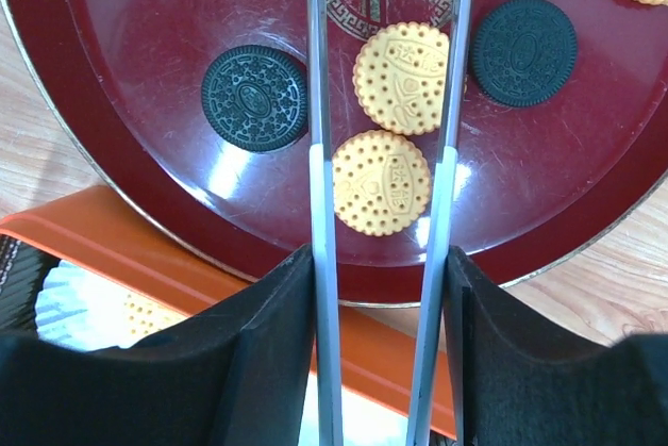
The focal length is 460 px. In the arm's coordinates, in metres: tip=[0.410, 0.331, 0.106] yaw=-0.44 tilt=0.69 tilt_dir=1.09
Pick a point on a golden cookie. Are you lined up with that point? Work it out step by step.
Golden cookie: at (380, 179)
Where the gripper would land if it went straight down: (382, 213)
Error right in the picture ~ -0.001 m
Error up in the picture ~ 0.016 m
Picture right, in the arm's axes = (cos(yaw), sin(yaw)) = (cos(-0.44), sin(-0.44)) = (0.905, -0.426)
Picture up, in the arm's axes = (-sin(yaw), cos(yaw)) = (0.426, 0.905)
Move = error right * picture right + error up * picture up = -0.001 * (0.905, -0.426) + 0.016 * (0.426, 0.905) = (0.006, 0.015) m
Goal = tip + move = (0.410, 0.331) + (0.006, 0.015) = (0.416, 0.346) m
Distance to move = sqrt(0.006**2 + 0.015**2) = 0.016 m
Lined up (within 0.02 m)? 0.016 < 0.02, so yes
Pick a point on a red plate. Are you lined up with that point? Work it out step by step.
Red plate: at (127, 25)
Where the gripper would land if it went straight down: (382, 213)
Error right in the picture ~ -0.112 m
Error up in the picture ~ 0.083 m
Picture right, in the arm's axes = (cos(yaw), sin(yaw)) = (cos(-0.44), sin(-0.44)) = (0.905, -0.426)
Picture up, in the arm's axes = (-sin(yaw), cos(yaw)) = (0.426, 0.905)
Move = error right * picture right + error up * picture up = -0.112 * (0.905, -0.426) + 0.083 * (0.426, 0.905) = (-0.066, 0.123) m
Goal = tip + move = (0.410, 0.331) + (-0.066, 0.123) = (0.344, 0.454) m
Distance to move = sqrt((-0.066)**2 + 0.123**2) = 0.140 m
Lined up (within 0.02 m)? 0.140 >= 0.02, so no
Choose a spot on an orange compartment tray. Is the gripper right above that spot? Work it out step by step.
Orange compartment tray: at (86, 227)
Where the gripper would land if it went straight down: (382, 213)
Error right in the picture ~ -0.119 m
Error up in the picture ~ 0.001 m
Picture right, in the arm's axes = (cos(yaw), sin(yaw)) = (cos(-0.44), sin(-0.44)) = (0.905, -0.426)
Picture up, in the arm's axes = (-sin(yaw), cos(yaw)) = (0.426, 0.905)
Move = error right * picture right + error up * picture up = -0.119 * (0.905, -0.426) + 0.001 * (0.426, 0.905) = (-0.107, 0.052) m
Goal = tip + move = (0.410, 0.331) + (-0.107, 0.052) = (0.303, 0.383) m
Distance to move = sqrt((-0.107)**2 + 0.052**2) = 0.119 m
Lined up (within 0.02 m)? 0.119 >= 0.02, so no
